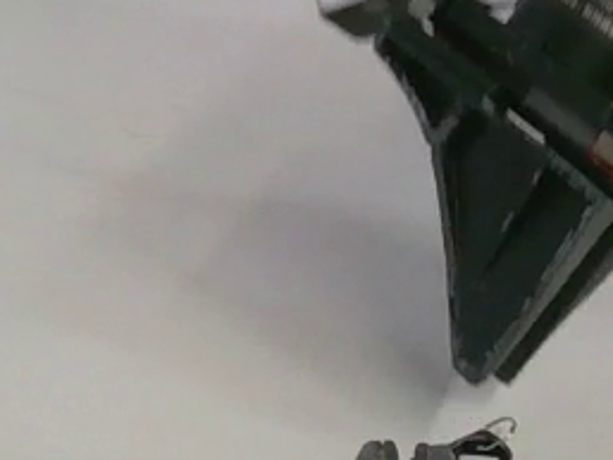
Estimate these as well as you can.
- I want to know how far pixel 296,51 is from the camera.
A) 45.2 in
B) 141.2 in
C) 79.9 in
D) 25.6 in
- D
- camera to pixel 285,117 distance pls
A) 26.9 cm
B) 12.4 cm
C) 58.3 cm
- C
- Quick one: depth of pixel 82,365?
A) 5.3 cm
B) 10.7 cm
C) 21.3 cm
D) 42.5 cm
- D
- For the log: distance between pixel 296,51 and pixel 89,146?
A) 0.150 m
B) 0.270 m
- A
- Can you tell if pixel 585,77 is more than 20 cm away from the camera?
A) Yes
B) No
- A
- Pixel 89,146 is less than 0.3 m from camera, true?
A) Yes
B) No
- B
